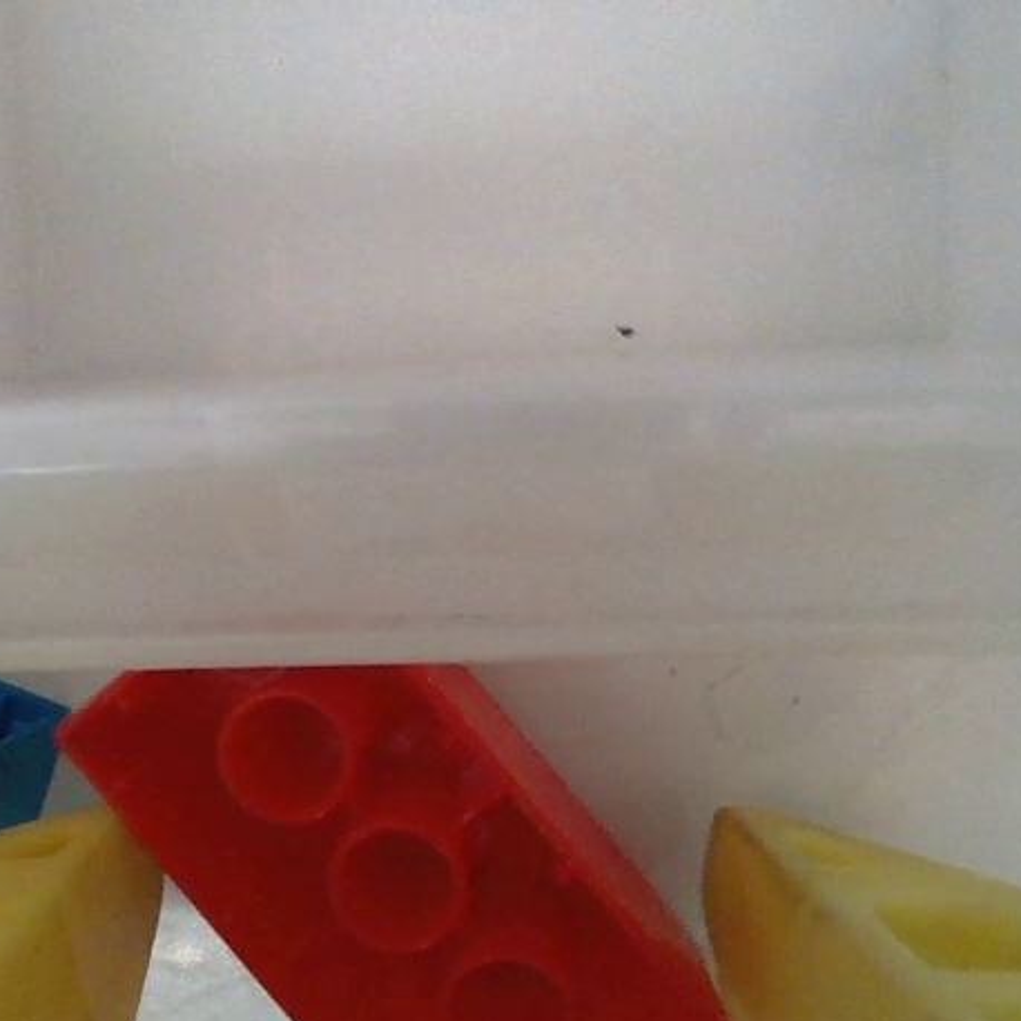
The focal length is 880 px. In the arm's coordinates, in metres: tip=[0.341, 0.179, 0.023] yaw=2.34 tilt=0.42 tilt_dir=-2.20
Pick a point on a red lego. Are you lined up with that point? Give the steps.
Red lego: at (371, 834)
Where the gripper would land: (436, 848)
Gap right in the picture ≈ -0.005 m
Gap up in the picture ≈ 0.008 m
Picture right, in the arm's axes = (cos(yaw), sin(yaw)) = (cos(2.34), sin(2.34)) = (-0.696, 0.718)
Picture up, in the arm's axes = (-sin(yaw), cos(yaw)) = (-0.718, -0.696)
Move = gap right × picture right + gap up × picture up = -0.005 × (-0.696, 0.718) + 0.008 × (-0.718, -0.696) = (-0.002, -0.009) m
New position = tip + move = (0.341, 0.179) + (-0.002, -0.009) = (0.339, 0.170) m
Length of the move = √((-0.002)² + (-0.009)²) = 0.009 m
Lined up (within 0.02 m)? 0.009 < 0.02, so yes
